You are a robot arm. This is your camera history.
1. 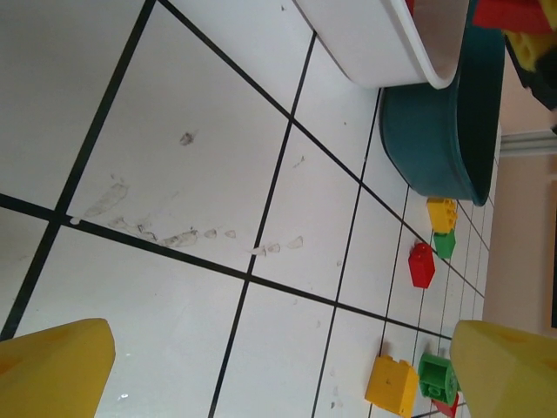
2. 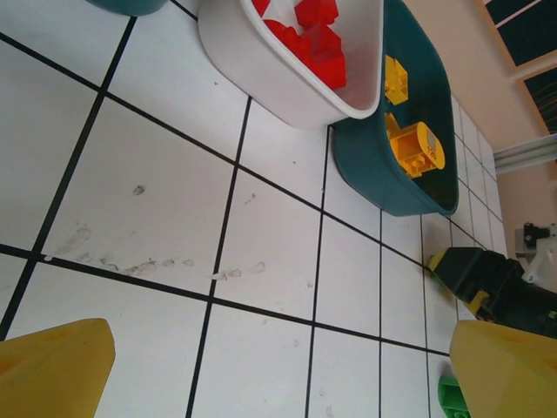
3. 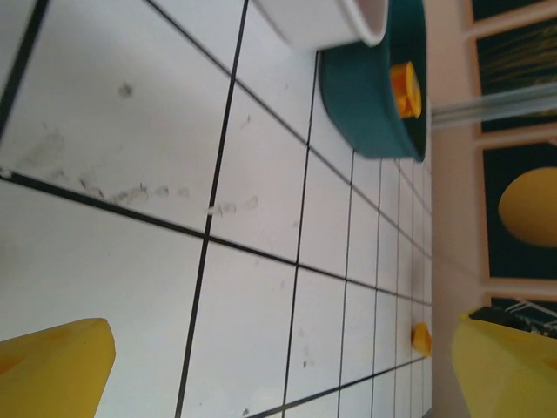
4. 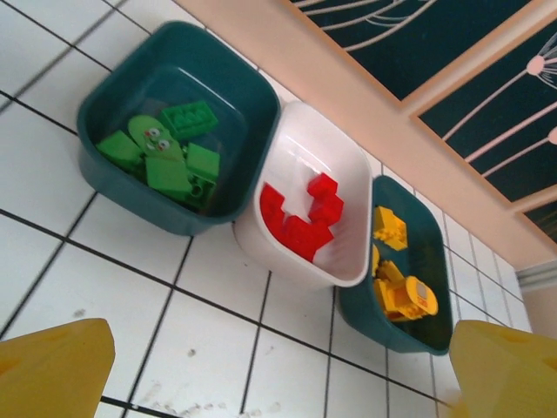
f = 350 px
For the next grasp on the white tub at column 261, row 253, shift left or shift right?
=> Looks like left.
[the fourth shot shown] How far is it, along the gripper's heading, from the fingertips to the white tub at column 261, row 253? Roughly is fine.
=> I'd say 24 cm.
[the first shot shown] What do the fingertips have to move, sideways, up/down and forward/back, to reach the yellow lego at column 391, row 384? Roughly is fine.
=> To get to the yellow lego at column 391, row 384: 10 cm right, 20 cm down and 13 cm forward.
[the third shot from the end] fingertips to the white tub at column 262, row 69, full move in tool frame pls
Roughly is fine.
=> Travel 1 cm left, 5 cm up and 20 cm forward.
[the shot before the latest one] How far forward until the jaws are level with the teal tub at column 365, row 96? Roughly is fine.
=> 23 cm.
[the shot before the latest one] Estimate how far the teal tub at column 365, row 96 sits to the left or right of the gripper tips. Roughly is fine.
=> Maybe 7 cm right.
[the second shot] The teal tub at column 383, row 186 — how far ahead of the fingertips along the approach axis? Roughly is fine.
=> 24 cm in the pointing direction.
